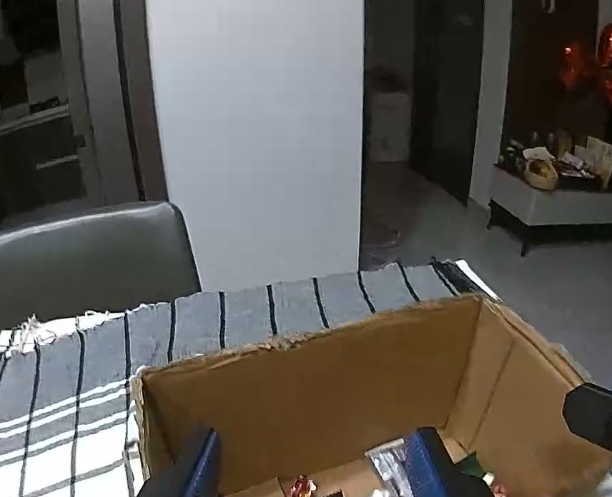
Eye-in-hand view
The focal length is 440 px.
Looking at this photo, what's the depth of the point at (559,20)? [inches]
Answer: 74.8
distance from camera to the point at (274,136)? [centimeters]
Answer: 126.1
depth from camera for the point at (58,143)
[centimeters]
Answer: 276.1
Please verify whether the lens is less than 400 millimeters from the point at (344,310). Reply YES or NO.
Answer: NO.
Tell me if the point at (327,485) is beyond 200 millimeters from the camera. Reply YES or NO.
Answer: YES.
